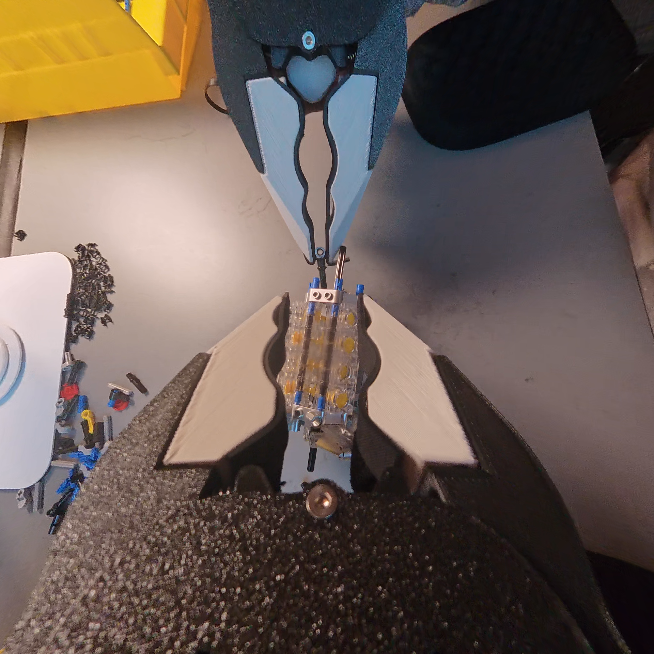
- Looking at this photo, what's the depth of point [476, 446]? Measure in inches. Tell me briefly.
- The z-distance from the camera to point [476, 446] is 2.6 inches.
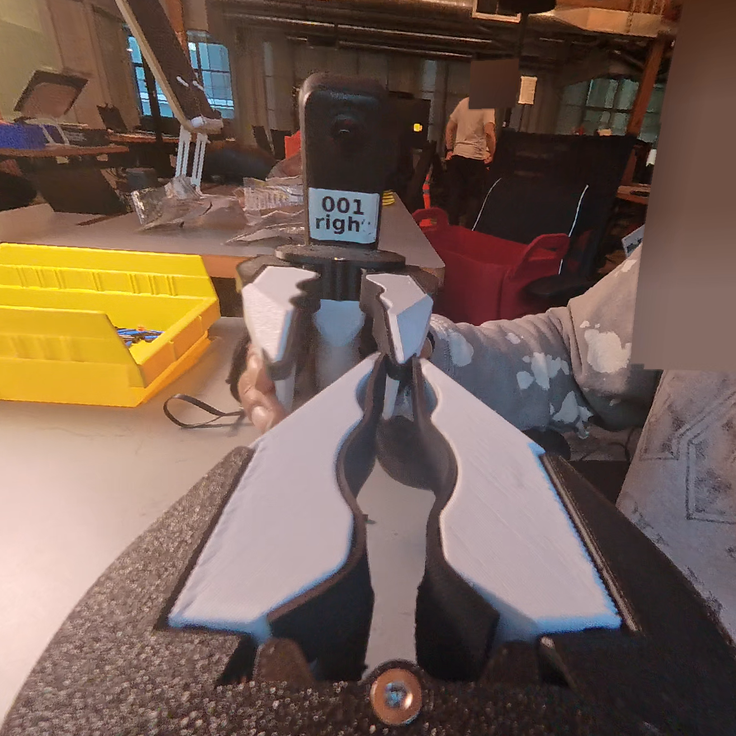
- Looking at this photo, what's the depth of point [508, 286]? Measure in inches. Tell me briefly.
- The z-distance from the camera to point [508, 286] is 41.0 inches.
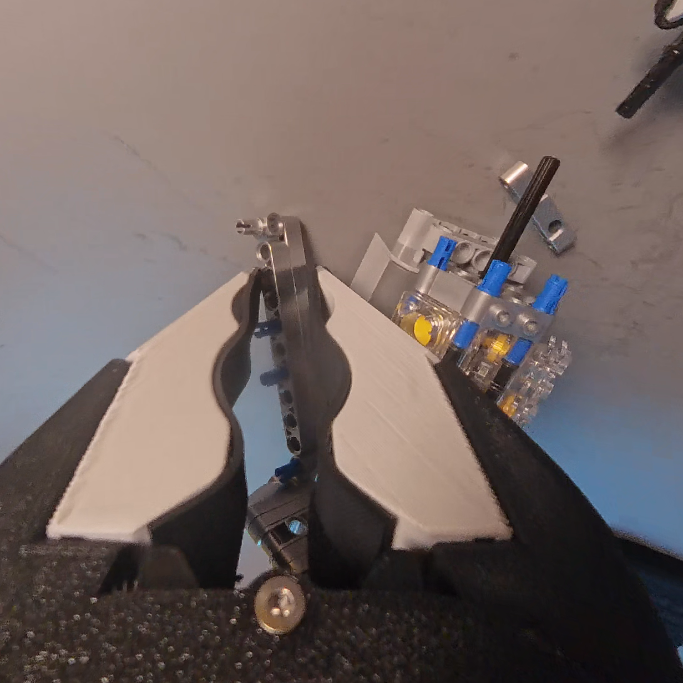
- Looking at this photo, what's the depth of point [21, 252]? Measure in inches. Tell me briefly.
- The z-distance from the camera to point [21, 252] is 5.5 inches.
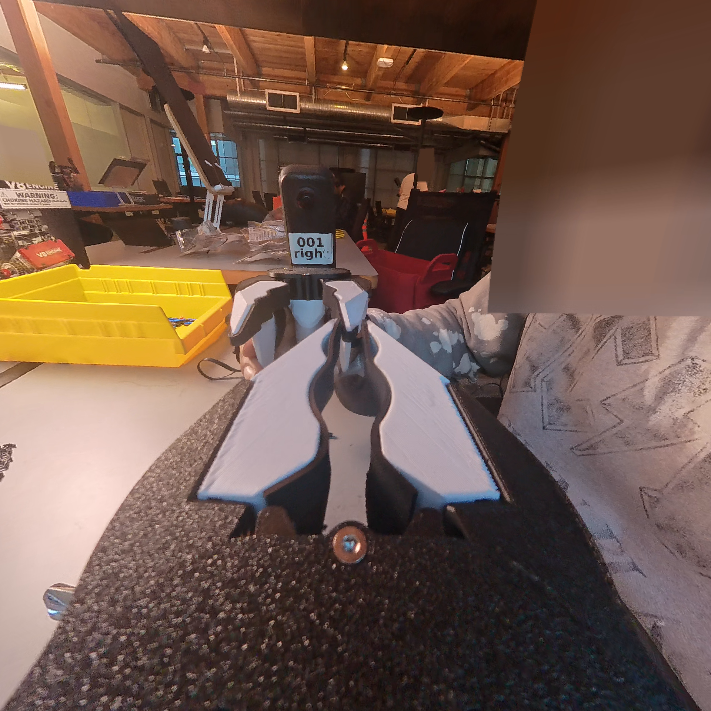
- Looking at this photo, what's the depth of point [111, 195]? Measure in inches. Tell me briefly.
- The z-distance from the camera to point [111, 195] is 103.1 inches.
